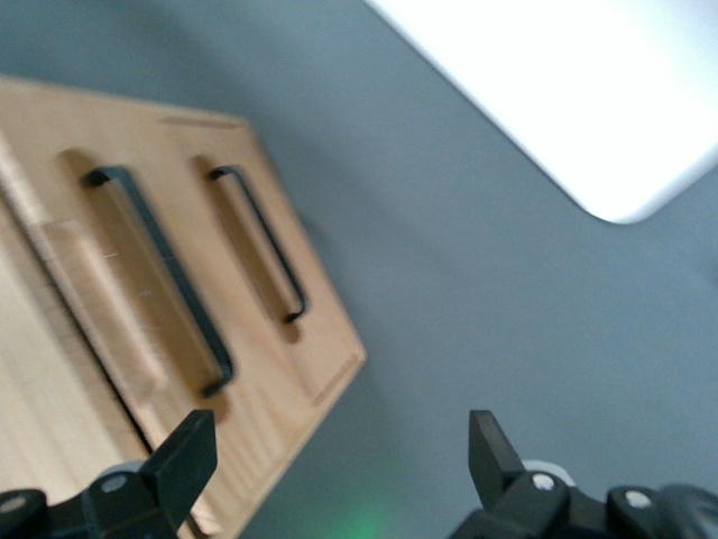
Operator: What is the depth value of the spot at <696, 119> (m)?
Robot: 0.401 meters
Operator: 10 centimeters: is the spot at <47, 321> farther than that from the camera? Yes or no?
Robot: Yes
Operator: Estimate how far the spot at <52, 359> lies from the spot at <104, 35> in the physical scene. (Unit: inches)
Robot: 20.6 inches
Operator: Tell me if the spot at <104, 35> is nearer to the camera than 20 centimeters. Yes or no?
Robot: No
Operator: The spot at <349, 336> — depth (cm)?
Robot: 52.9 centimeters
